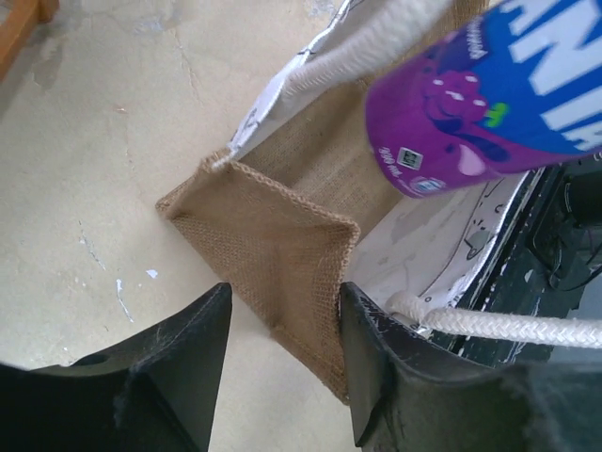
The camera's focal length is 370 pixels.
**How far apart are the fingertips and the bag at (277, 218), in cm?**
My estimate: 3.1 centimeters.

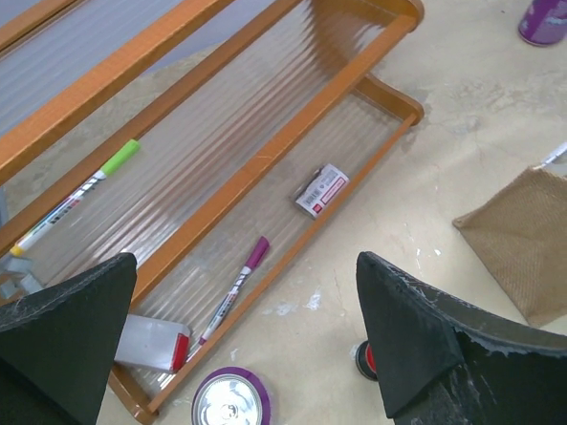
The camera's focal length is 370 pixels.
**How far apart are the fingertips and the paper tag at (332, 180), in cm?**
My estimate: 33.7 centimeters.

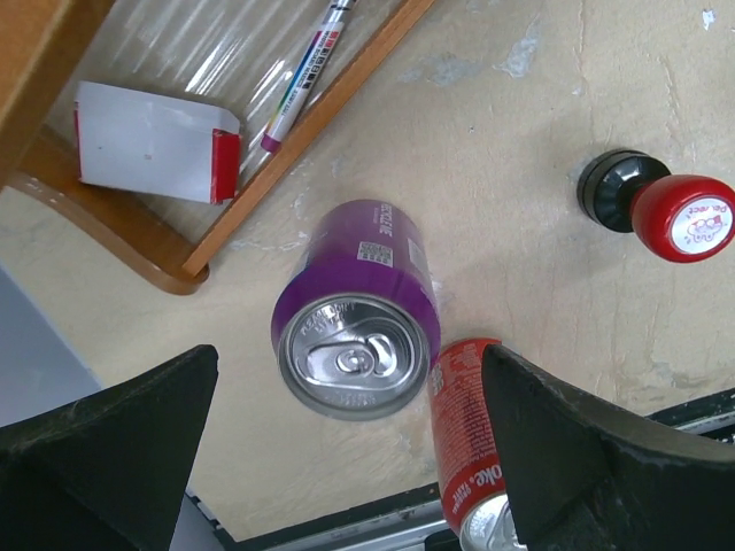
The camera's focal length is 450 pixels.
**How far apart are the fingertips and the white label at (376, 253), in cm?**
My estimate: 4.1 centimeters.

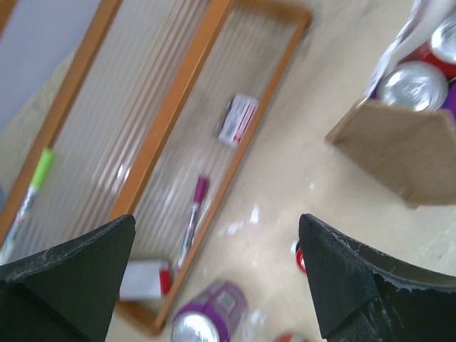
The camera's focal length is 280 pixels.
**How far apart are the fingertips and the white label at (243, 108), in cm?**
My estimate: 26.5 centimeters.

